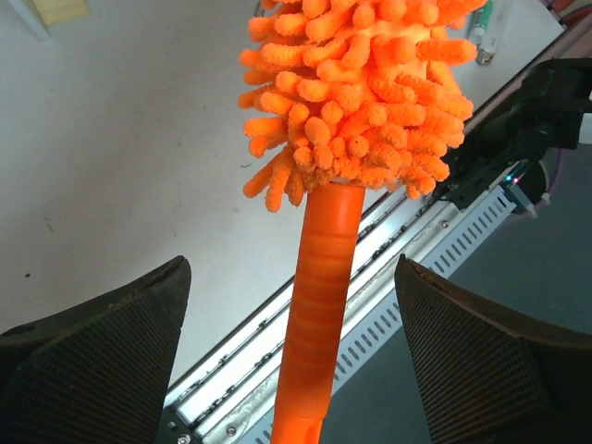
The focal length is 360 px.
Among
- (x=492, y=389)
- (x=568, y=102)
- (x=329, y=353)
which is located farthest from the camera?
(x=568, y=102)

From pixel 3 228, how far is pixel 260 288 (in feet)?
0.912

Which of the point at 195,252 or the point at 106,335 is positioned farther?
the point at 195,252

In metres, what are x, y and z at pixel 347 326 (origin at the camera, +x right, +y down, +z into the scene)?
(0.060, 0.123, 0.429)

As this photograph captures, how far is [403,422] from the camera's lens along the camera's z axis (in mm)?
429

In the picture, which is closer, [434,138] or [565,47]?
[434,138]

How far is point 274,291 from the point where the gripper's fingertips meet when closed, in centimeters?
27.9

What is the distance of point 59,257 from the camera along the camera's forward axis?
0.384 metres

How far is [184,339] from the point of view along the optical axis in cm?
39.6

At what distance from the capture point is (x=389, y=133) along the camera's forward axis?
5.04 inches

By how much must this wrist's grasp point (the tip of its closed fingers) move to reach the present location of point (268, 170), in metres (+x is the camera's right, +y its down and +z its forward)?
(-0.010, -0.039, 0.005)

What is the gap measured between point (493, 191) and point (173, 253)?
41.8 centimetres

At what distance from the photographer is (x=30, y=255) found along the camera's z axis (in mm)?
379

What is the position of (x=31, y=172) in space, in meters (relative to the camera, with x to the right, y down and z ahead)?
(-0.286, -0.053, 0.389)

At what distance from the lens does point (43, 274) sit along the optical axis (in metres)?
0.379

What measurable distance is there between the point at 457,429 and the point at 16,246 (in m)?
0.440

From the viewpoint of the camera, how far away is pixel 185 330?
39.7 centimetres

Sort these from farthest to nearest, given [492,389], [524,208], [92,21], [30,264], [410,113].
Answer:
[524,208] → [92,21] → [30,264] → [410,113] → [492,389]

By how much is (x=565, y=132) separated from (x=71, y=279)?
53.3 cm

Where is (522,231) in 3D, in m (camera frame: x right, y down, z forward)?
(0.305, 0.014, 0.486)

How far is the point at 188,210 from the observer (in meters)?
0.414

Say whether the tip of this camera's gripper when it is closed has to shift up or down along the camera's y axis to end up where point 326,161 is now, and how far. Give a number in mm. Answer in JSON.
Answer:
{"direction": "up", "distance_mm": 39}

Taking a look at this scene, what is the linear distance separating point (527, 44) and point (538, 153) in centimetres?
24.3

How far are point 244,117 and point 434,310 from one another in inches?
14.79

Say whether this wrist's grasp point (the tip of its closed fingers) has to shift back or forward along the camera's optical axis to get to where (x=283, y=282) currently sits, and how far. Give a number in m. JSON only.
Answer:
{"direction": "forward", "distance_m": 0.274}

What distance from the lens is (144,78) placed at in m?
0.423
